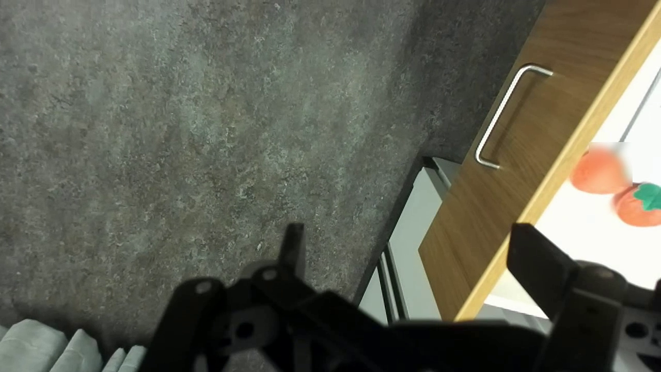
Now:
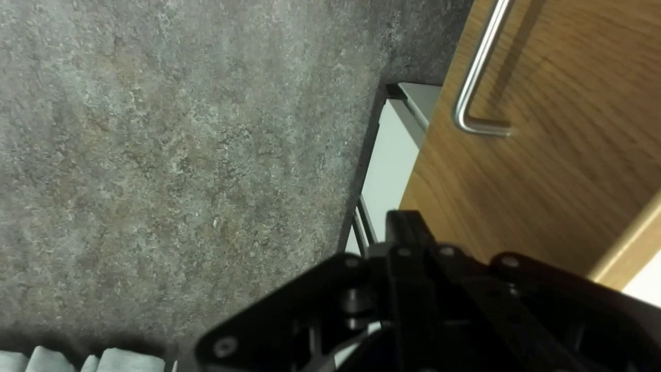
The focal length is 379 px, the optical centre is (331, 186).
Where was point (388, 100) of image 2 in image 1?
[424, 168]
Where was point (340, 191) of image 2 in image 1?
[369, 238]
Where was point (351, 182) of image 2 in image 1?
[380, 232]
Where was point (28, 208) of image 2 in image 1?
[117, 204]
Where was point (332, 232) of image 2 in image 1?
[355, 275]
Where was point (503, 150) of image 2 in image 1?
[494, 172]
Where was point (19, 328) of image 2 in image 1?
[66, 310]
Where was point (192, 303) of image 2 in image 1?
hidden
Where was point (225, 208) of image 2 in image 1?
[271, 235]
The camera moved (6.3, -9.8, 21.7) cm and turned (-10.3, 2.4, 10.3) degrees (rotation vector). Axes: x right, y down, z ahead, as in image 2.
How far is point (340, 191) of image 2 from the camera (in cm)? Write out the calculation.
Match in image 1: (369, 238)
Lens distortion: small
With the camera's turn undone = (369, 238) rotated by (10.3, -2.4, -10.3) degrees = (355, 164)
Shift in y = 164 - 191 = -27 px
Pixels from centre = 164 - 186 = -22 px
Depth = (focal length * move down - pixels from centre * move ahead) / shift = (379 * (-9.8) - (-22) * 21.7) / (-27) = (-3714.2 - (-477.4)) / (-27) = -3236.8 / (-27) = 119.9 cm
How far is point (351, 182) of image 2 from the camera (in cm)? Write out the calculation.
Match in image 1: (380, 232)
Lens distortion: small
With the camera's turn undone = (380, 232) rotated by (10.3, -2.4, -10.3) degrees = (365, 156)
Shift in y = 156 - 182 = -26 px
Pixels from centre = 156 - 186 = -30 px
Depth = (focal length * move down - pixels from centre * move ahead) / shift = (379 * (-9.8) - (-30) * 21.7) / (-26) = (-3714.2 - (-651)) / (-26) = -3063.2 / (-26) = 117.8 cm
